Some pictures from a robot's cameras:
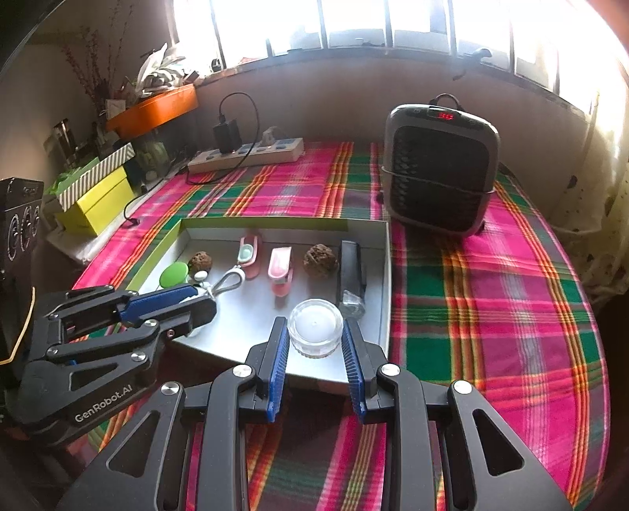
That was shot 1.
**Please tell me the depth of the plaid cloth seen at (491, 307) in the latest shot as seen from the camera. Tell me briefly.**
Maybe 172mm.

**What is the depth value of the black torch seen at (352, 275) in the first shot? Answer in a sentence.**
Its depth is about 184mm.

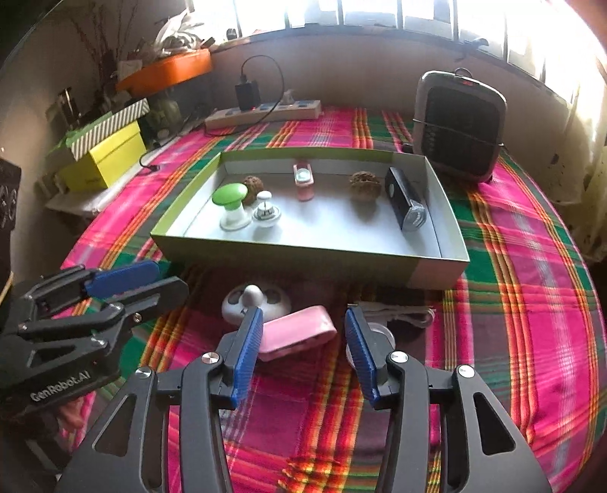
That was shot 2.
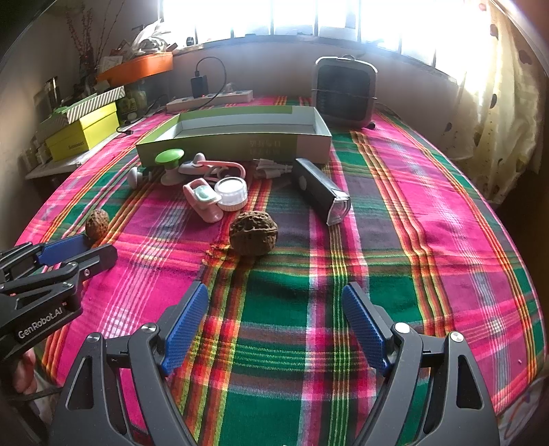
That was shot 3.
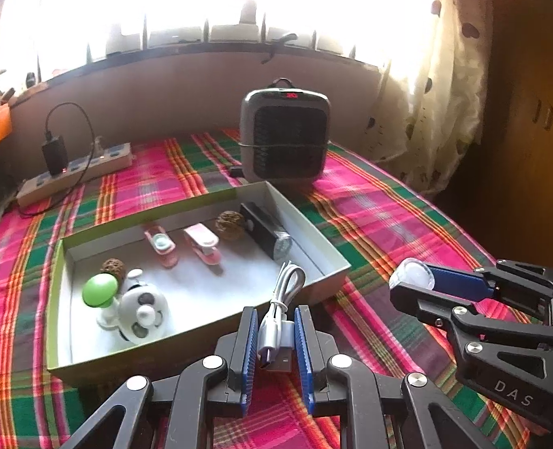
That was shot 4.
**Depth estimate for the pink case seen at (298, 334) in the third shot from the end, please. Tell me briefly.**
About 121mm.

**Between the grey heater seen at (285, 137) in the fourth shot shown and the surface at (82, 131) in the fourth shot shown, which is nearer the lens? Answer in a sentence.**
It's the grey heater seen at (285, 137) in the fourth shot shown.

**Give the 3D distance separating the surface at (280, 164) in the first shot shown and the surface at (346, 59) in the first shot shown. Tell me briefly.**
About 281mm.

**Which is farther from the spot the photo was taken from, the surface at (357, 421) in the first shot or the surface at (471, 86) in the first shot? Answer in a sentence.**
That's the surface at (471, 86) in the first shot.

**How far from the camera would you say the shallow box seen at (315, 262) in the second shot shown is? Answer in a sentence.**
The shallow box seen at (315, 262) in the second shot shown sits about 148mm away.

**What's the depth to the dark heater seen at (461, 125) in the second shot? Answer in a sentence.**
I'd say 190mm.

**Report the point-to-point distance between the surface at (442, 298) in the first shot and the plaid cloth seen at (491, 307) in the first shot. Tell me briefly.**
Around 52mm.

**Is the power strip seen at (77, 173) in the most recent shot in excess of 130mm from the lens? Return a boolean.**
true

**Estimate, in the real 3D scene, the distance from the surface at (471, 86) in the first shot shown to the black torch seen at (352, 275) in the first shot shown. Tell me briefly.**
About 496mm, straight-line.

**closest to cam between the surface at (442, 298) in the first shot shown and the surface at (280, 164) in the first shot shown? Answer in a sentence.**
That's the surface at (442, 298) in the first shot shown.

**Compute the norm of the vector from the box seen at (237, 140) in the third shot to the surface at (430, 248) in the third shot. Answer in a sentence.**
My estimate is 217mm.

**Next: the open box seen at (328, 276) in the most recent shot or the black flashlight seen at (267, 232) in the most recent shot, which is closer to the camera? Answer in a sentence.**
Pretty sure it's the open box.

